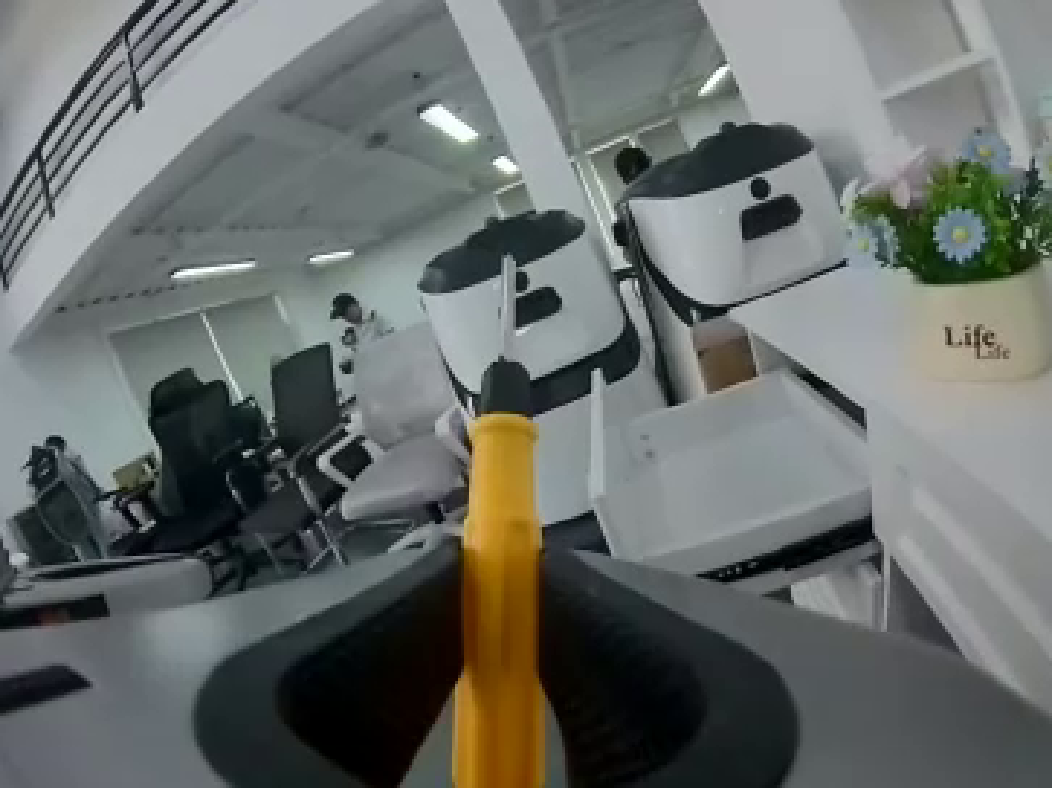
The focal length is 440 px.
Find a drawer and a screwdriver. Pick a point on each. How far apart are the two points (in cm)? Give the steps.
Drawer: pixel (737, 462), depth ≈ 62.0 cm
Screwdriver: pixel (497, 583), depth ≈ 10.1 cm
Offset across the image ≈ 38.0 cm
Depth offset = 62.0 - 10.1 = 51.9 cm
Straight-line distance = √(offset across the image² + depth offset²) = √(38.0² + 51.9²) = 64.3 cm
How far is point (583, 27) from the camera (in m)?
3.188
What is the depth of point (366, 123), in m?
3.366
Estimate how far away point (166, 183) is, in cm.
235.8
